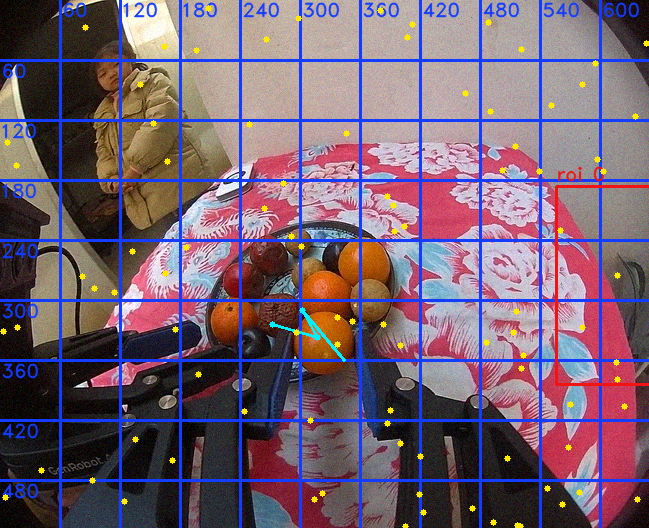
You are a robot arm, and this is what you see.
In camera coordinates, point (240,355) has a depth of 14 centimeters.
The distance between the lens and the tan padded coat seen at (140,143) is 51 centimeters.
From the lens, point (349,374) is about 14 centimeters away.
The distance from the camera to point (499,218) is 20 centimeters.
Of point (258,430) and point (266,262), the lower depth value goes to point (258,430).
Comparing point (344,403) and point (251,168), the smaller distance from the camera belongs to point (344,403).
